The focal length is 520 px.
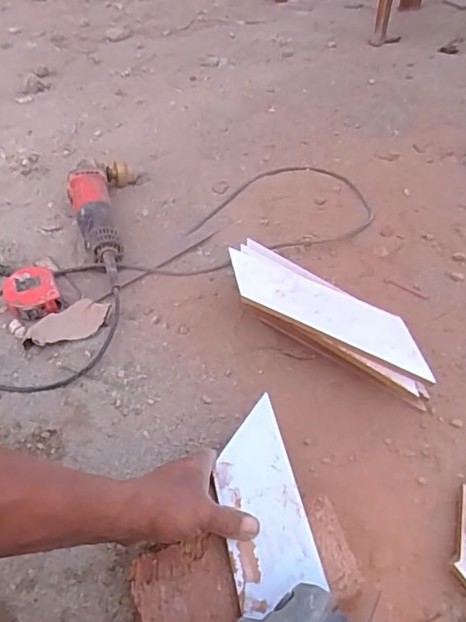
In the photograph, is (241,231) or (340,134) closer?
(241,231)

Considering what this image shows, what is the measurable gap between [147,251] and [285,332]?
293 mm

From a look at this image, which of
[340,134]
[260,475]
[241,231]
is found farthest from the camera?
[340,134]

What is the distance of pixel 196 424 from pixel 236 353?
115mm

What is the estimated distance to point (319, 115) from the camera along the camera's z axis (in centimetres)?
116.0

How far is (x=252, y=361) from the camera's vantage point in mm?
677

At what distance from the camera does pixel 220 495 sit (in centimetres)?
48.6

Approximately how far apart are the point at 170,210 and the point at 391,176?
413 millimetres

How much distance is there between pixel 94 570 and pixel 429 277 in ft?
1.909

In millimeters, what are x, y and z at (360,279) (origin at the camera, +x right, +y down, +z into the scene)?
(191, -47, 788)

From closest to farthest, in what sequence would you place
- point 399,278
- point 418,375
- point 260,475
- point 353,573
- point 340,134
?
1. point 353,573
2. point 260,475
3. point 418,375
4. point 399,278
5. point 340,134

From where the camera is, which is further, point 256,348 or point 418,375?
point 256,348

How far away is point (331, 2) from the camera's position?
1883 millimetres

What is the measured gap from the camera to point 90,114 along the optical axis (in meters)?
1.299

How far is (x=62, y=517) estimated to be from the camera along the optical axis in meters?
0.364

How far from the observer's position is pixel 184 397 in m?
0.645

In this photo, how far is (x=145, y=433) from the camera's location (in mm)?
614

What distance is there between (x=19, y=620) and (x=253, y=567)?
0.221 metres

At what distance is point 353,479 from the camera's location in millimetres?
549

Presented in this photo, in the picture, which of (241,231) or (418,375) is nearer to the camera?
(418,375)

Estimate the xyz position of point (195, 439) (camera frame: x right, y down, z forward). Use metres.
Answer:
(-0.043, 0.147, 0.600)

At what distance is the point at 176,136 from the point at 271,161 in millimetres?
222

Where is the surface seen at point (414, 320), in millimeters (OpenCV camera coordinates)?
(250, 13, 718)
